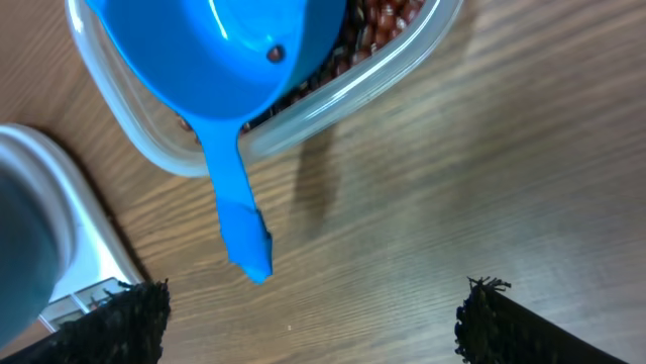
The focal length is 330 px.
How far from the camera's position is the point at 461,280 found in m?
0.194

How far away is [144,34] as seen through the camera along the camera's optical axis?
13.0 cm

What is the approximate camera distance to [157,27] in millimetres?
135

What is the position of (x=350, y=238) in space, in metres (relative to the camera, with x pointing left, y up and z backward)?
(-0.020, -0.037, -0.212)

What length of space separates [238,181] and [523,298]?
17.2 cm

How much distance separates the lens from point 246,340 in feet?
0.886

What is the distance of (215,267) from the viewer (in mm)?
259

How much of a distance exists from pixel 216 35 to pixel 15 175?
0.211 metres

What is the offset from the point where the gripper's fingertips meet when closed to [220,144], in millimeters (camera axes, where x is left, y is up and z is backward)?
(37, 48, -28)

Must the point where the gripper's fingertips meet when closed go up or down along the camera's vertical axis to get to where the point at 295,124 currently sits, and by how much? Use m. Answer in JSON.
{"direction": "up", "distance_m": 0.056}

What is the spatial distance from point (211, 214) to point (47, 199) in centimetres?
12.9

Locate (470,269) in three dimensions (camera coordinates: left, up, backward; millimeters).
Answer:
(-88, -52, -190)

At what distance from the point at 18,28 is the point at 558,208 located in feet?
1.314

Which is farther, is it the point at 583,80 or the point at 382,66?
the point at 583,80

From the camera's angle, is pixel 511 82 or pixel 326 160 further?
pixel 326 160

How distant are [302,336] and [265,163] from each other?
13.5cm

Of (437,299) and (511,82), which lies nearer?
(511,82)

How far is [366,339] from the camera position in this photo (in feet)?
0.750

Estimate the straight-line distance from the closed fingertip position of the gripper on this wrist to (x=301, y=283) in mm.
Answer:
146

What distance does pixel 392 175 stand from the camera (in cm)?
19.1

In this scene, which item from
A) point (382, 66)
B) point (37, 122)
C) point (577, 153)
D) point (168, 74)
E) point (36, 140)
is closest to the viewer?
point (382, 66)

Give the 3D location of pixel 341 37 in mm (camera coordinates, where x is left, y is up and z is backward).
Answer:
(-9, 58, -134)

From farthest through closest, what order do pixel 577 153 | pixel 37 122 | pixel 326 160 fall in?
pixel 37 122 > pixel 326 160 > pixel 577 153

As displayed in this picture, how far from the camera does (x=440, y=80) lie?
16.9cm

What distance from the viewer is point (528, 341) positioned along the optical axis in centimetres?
6.8

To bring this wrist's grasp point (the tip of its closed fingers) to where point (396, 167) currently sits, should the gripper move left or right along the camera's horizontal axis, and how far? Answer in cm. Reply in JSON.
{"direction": "right", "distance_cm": 4.4}
